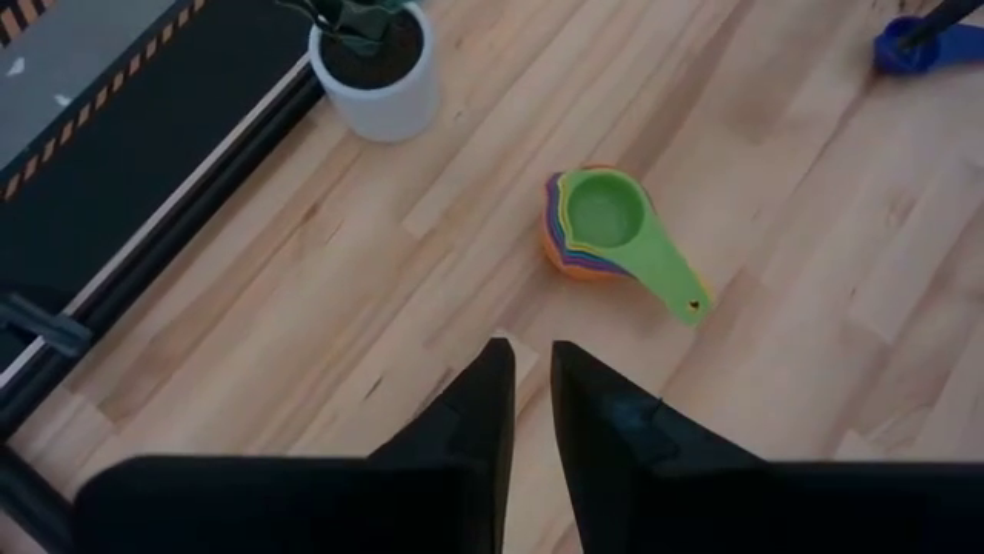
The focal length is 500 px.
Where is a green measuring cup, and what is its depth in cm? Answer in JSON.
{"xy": [609, 220], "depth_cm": 36.5}
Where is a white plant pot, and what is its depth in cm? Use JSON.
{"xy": [388, 114], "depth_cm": 39.5}
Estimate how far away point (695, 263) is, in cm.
42.1
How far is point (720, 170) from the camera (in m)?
0.438
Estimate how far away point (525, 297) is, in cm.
41.4
